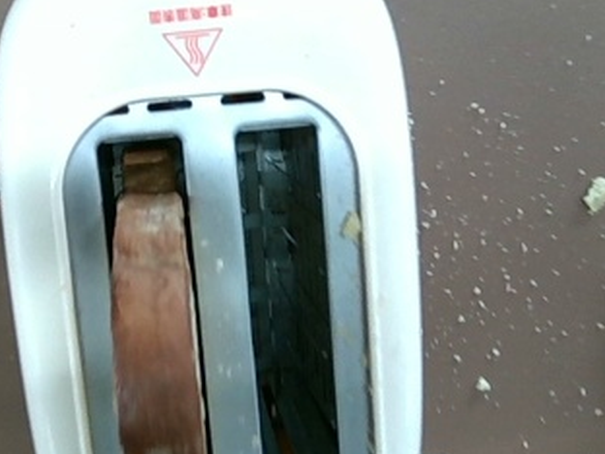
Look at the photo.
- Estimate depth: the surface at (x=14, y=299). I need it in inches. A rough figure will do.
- around 9 inches
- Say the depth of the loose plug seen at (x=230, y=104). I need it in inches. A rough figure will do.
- not in the image
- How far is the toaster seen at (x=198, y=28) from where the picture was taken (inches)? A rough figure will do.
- around 8 inches
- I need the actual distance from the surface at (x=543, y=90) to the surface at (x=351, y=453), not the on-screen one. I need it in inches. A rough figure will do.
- around 9 inches
